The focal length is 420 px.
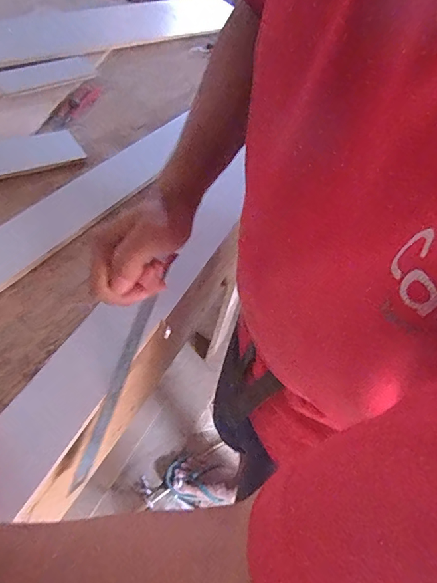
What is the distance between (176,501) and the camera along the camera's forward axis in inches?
44.13

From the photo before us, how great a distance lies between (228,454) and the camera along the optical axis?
1.216m

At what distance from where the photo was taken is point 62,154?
700mm

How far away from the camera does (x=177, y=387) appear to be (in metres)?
1.301

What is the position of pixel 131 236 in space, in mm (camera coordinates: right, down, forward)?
(-73, -46, 343)

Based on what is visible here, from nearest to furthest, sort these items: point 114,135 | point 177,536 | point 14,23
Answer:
point 177,536 → point 114,135 → point 14,23

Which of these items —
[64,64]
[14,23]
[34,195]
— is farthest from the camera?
[14,23]

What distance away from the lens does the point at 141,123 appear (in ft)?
2.664

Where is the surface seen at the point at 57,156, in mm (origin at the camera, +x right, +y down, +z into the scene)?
(-277, -231, 693)

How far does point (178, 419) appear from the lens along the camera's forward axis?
4.107 feet

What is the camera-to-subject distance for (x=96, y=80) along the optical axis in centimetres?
86.1

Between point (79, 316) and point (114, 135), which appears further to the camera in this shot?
point (114, 135)

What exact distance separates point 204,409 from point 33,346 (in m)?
0.859

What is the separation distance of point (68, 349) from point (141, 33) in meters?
1.249

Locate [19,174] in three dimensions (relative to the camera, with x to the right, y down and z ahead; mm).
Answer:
(-324, -190, 654)

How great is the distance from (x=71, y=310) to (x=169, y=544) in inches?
14.47

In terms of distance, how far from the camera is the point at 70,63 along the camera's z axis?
86.8 cm

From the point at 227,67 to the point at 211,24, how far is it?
49.37 inches

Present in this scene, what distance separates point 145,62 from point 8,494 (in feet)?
3.023

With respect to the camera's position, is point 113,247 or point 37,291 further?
point 37,291

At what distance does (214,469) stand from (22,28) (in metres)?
1.306

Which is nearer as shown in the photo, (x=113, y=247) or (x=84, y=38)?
(x=113, y=247)

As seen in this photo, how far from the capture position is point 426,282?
15.0 cm
